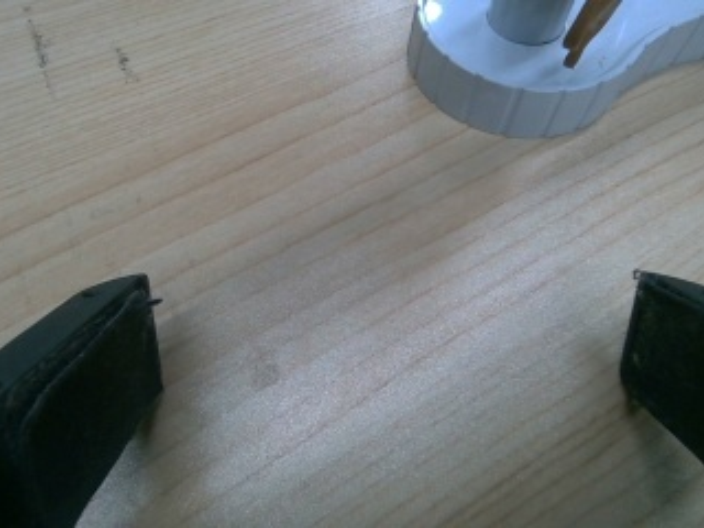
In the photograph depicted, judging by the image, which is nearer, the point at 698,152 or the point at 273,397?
the point at 273,397

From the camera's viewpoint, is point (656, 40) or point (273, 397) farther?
point (656, 40)

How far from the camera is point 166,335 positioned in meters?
0.099

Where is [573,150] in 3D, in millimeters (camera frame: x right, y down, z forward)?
(56, -29, 122)

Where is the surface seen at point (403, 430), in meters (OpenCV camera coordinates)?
(0.010, 0.032, 0.091)

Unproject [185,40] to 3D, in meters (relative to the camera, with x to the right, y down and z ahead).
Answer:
(-0.049, -0.066, 0.139)

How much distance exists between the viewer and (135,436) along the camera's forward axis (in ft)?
0.293

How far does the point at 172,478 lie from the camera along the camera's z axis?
8.6cm

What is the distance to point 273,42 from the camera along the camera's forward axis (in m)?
0.139

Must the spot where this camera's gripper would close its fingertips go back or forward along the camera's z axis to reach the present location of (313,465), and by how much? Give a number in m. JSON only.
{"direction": "back", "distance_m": 0.026}

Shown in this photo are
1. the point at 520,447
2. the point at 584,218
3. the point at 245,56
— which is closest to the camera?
the point at 520,447

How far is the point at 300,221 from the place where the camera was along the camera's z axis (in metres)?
0.112

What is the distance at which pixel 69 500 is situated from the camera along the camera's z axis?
6.2 centimetres

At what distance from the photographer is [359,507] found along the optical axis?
85mm

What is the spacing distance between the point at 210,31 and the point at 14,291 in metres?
0.091

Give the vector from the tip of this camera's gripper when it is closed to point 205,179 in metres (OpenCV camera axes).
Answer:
(-0.043, -0.028, 0.003)

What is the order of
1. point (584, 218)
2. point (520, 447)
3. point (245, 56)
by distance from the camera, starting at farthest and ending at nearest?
point (245, 56)
point (584, 218)
point (520, 447)

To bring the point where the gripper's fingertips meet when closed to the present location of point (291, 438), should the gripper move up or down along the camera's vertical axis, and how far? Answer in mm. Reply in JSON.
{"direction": "down", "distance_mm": 26}

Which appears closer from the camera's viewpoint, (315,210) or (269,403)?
(269,403)

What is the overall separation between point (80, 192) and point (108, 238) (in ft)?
0.054

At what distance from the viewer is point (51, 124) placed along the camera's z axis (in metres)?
0.124

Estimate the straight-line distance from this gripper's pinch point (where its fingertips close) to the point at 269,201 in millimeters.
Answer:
35

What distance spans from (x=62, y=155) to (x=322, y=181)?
67 mm

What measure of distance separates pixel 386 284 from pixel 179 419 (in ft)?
0.164

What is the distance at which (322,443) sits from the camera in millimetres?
89

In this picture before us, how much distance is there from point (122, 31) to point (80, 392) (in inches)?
4.79
